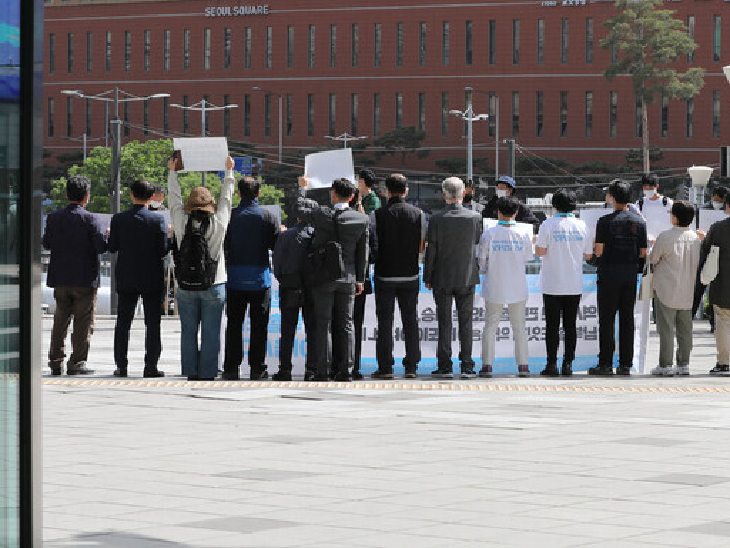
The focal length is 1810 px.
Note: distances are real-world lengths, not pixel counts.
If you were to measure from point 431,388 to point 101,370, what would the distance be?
12.6 ft

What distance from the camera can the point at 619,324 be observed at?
14777 mm

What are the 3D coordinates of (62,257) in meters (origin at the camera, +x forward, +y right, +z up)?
(13.77, -2.27, 0.12)

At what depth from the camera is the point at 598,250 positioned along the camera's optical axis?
14.5 m

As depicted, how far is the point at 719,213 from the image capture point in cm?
1839

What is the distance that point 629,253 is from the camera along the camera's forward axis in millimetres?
14524

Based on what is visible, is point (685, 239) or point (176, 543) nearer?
point (176, 543)

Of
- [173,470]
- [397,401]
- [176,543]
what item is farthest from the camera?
[397,401]

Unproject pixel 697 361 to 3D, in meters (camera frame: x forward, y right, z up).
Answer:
(17.51, 3.24, -0.85)

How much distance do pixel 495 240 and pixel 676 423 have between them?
4203 mm

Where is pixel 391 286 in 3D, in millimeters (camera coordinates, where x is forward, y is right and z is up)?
(14216, 207, -95)

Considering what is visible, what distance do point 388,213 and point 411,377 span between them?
1374 millimetres

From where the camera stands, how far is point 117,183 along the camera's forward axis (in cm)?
6072

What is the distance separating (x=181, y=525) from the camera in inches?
265

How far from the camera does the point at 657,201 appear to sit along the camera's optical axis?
17.2m

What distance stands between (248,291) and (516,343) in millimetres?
2486

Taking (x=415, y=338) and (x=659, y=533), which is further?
(x=415, y=338)

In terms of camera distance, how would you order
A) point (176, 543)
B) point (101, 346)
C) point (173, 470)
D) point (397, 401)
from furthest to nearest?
point (101, 346), point (397, 401), point (173, 470), point (176, 543)

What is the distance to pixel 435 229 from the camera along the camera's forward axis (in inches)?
560

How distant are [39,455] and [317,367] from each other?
31.7 ft

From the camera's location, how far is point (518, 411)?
447 inches

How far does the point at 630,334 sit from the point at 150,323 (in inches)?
153
